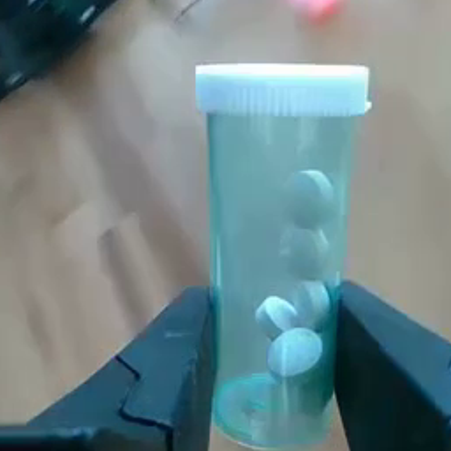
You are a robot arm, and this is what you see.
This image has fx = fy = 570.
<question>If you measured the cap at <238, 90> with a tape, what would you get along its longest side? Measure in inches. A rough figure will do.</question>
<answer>about 1 in</answer>
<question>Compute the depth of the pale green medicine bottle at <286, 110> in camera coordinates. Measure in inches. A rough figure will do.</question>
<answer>about 3 in</answer>
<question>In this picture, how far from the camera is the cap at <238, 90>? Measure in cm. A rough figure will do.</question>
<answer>about 9 cm</answer>
